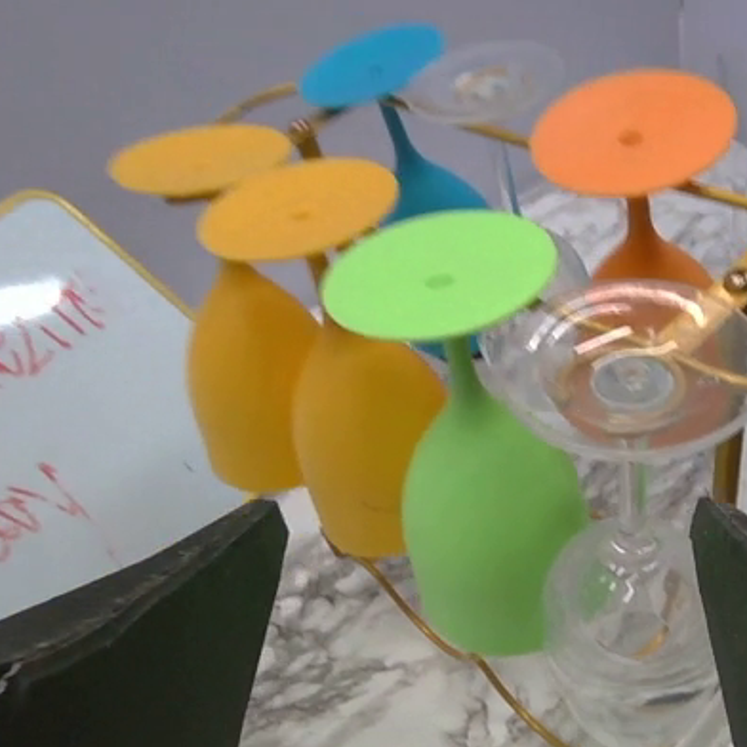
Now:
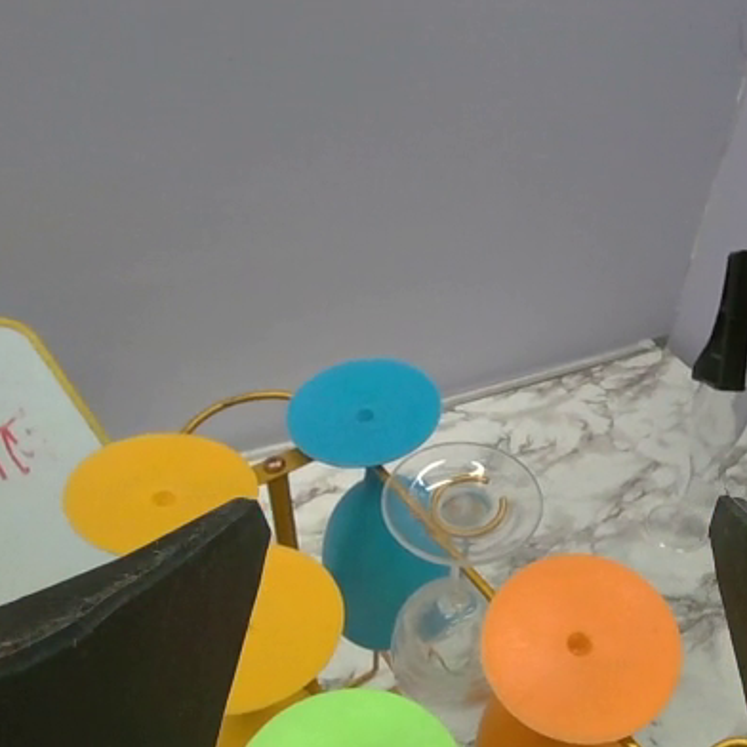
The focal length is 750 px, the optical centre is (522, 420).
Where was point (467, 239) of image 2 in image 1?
[444, 32]
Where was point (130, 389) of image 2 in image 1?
[174, 265]
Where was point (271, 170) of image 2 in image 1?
out of view
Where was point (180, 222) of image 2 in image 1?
[162, 70]
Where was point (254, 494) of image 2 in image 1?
[284, 144]
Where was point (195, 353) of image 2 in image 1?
hidden
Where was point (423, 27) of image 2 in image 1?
out of view
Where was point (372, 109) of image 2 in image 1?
out of view
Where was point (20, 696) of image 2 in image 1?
on the gripper
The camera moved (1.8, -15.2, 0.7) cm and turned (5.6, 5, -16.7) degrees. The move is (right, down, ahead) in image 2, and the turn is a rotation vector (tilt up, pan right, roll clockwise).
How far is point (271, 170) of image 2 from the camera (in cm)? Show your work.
Same point in image 1: out of view, so can't triangulate
Depth by eye ≈ 63.6 cm
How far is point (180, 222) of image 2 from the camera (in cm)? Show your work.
Same point in image 1: (162, 70)
Lens distortion: small
Without the rotation = (162, 70) rotated by (-5.6, -5, 16.7) degrees = (205, 47)
Parallax in y = 47 − 222 = -175 px
Pixels from centre = 47 − 420 = -373 px
Depth = (focal length × move down − pixels from centre × move ahead) / parallax = (750 × (-15.2) − (-373) × 0.7) / (-175) = (-11400 − (-261.1)) / (-175) = -11138.9 / (-175) = 63.7 cm
